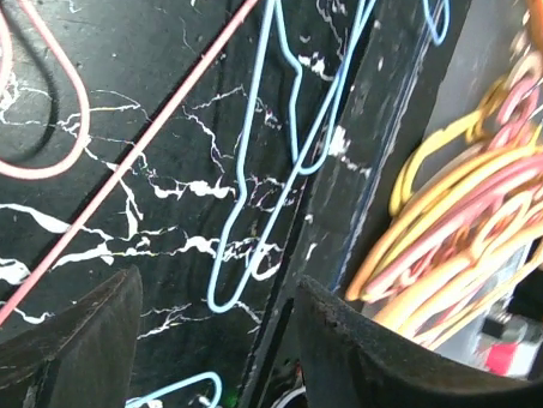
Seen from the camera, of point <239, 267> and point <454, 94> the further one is point <454, 94>.
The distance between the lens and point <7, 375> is 7 cm.
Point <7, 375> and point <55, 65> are 16 cm apart.
